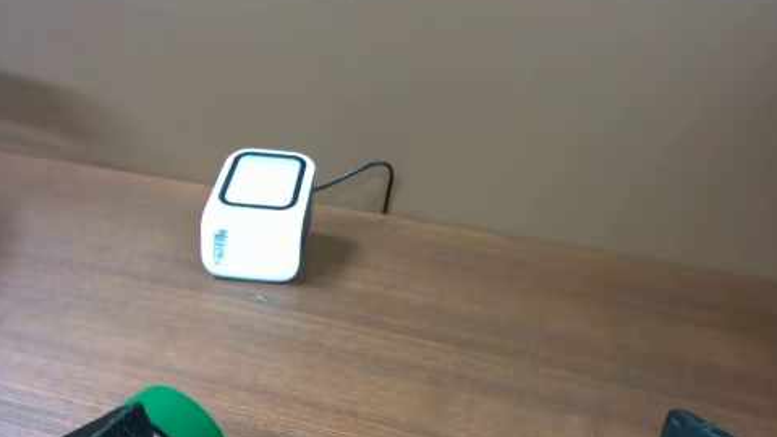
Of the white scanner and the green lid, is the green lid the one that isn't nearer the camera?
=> No.
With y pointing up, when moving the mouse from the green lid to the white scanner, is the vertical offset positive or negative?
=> Positive.
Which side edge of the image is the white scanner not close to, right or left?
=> Right.
